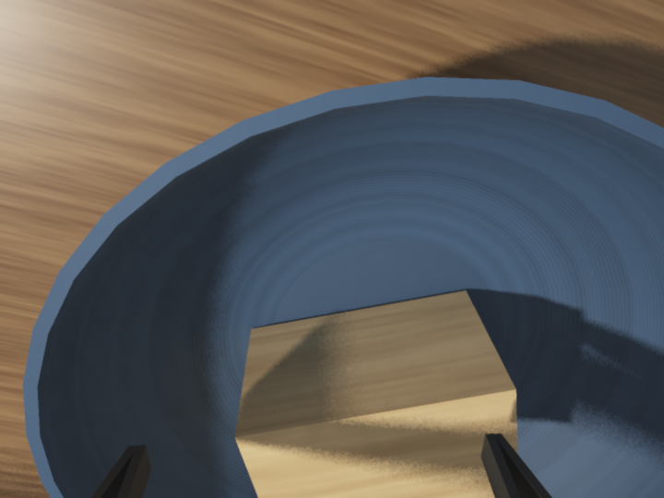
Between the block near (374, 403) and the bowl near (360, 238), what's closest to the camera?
block

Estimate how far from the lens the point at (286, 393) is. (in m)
0.134

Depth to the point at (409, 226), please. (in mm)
149

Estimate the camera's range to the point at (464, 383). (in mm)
126

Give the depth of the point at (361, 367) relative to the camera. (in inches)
5.4

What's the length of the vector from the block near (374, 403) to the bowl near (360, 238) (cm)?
4.7

